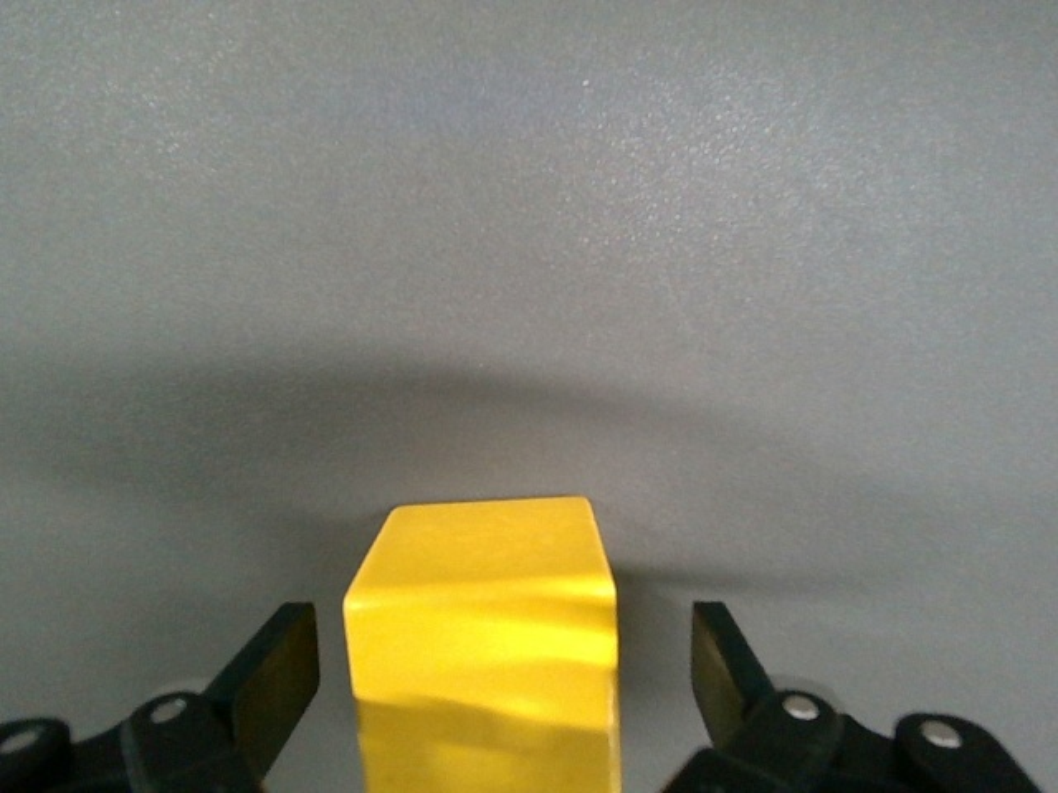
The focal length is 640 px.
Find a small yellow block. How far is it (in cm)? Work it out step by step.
Position in the image: (483, 602)
Endpoints: (350, 648), (617, 644)
Size in the image = sqrt((617 - 350)**2 + (648 - 644)**2) = 267 px
Real size ~ 4.7 cm
Distance from the camera = focal length * real size / size in the image = 640 * 4.7 / 267 = 11.3 cm
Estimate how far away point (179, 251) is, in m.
0.15
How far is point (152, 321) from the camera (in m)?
0.15
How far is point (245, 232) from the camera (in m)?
0.15
